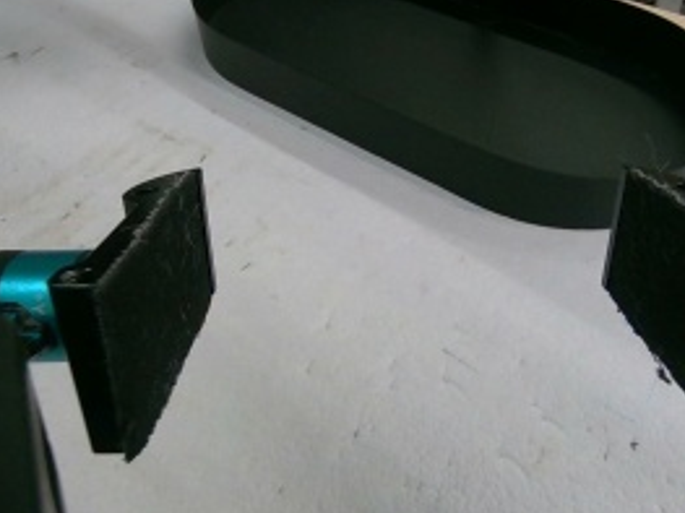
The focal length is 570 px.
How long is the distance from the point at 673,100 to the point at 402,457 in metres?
0.235

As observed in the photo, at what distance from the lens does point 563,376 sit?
0.191 m

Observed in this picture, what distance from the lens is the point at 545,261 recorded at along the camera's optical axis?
0.222 m

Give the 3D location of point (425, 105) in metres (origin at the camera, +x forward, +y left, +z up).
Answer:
(0.290, -0.044, 0.079)

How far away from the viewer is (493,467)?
17.3cm

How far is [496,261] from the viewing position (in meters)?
0.223

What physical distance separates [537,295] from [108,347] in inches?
6.80

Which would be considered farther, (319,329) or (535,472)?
(319,329)

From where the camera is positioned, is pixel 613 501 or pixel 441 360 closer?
pixel 613 501

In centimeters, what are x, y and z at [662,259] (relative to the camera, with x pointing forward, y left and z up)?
(9.0, -5.2, 0.0)

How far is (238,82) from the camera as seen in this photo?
0.301 metres

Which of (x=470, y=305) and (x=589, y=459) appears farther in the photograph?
(x=470, y=305)

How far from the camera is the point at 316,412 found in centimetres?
18.6

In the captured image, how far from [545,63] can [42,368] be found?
0.285 m

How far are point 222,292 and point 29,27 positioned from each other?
0.255 m

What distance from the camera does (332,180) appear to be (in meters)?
0.255

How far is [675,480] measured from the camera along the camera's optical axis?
0.168m

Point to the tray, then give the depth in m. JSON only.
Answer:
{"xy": [540, 199], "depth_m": 0.224}
